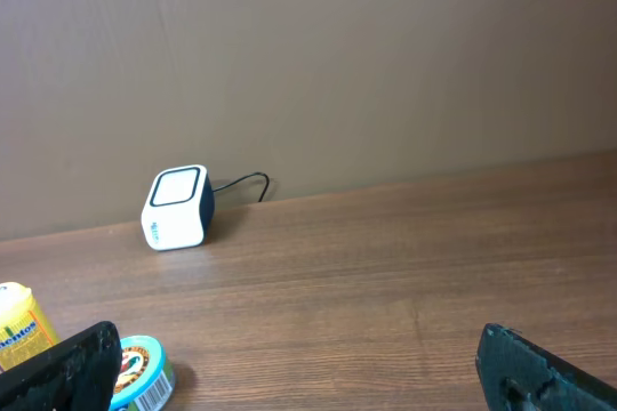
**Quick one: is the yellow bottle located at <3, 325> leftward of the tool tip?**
Yes

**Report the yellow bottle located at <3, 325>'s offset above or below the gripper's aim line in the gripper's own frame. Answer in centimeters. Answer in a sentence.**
The up/down move of the end effector in its own frame that lines it up with the yellow bottle located at <3, 325> is 15.5 cm down.

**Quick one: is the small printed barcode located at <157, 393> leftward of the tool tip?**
Yes

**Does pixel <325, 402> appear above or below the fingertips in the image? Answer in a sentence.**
Pixel <325, 402> appears below the fingertips in the image.

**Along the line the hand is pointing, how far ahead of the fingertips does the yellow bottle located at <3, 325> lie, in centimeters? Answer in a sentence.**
The gripper's remaining advance to be level with the yellow bottle located at <3, 325> is 17.0 cm.

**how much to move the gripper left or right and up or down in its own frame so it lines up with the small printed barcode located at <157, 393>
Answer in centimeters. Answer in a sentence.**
To center the small printed barcode located at <157, 393> on the tool axis, the gripper moves 11.4 cm left and 18.8 cm down.

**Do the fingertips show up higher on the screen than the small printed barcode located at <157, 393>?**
Yes.

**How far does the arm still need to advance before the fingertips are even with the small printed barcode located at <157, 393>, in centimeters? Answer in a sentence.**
The along-axis distance from the fingertips to the small printed barcode located at <157, 393> works out to 13.2 cm.

